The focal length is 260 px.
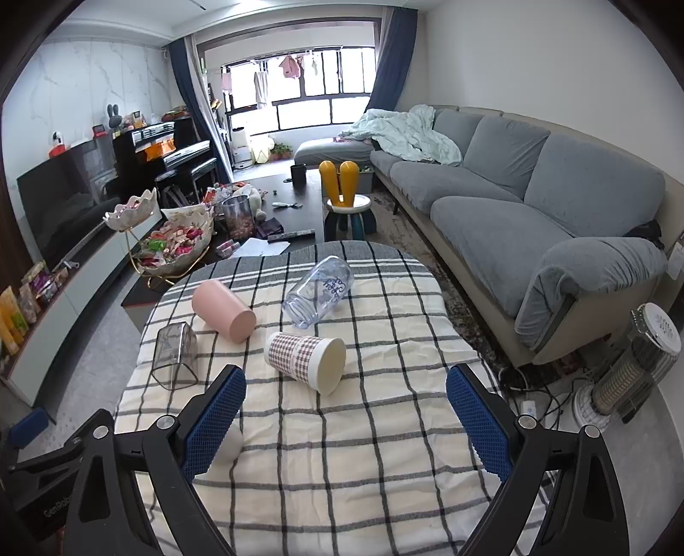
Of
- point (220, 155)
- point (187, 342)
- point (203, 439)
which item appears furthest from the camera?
point (220, 155)

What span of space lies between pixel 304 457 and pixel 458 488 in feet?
0.58

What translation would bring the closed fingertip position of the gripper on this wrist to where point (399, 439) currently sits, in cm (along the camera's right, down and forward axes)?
(6.1, 13.3, 13.9)

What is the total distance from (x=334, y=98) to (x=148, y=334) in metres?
4.73

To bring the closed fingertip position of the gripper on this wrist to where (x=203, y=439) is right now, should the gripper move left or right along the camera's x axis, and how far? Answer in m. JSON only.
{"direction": "left", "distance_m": 0.048}

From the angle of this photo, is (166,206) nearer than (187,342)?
No

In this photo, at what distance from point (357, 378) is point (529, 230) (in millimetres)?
912

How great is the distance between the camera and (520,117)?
118.7cm

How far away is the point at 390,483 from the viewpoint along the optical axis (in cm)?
22.8

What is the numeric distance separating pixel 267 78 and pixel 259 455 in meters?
4.72

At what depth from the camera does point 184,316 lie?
444 millimetres

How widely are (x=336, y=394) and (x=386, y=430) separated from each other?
8.0 centimetres

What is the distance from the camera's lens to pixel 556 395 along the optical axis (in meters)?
0.69

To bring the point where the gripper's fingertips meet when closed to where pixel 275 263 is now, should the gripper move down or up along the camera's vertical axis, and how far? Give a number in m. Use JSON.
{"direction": "up", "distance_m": 0.103}

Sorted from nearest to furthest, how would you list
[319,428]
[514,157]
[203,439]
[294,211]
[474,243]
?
[203,439] < [319,428] < [474,243] < [294,211] < [514,157]

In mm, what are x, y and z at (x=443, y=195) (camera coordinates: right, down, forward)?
(476, -481, 1163)

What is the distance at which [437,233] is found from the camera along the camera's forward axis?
1152mm

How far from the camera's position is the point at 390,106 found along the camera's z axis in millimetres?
2642

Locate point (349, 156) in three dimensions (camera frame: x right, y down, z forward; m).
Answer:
(0.032, -1.292, 2.242)

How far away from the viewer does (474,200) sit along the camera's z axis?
1.02m

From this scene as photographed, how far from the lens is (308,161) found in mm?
2277

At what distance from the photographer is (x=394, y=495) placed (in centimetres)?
21.6

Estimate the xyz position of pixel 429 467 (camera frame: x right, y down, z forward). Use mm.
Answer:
(94, 193, 237)

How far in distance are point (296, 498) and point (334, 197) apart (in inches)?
55.39

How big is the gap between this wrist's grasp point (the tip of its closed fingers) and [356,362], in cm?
23.9

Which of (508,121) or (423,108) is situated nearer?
(508,121)

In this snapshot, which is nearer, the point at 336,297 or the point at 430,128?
the point at 336,297
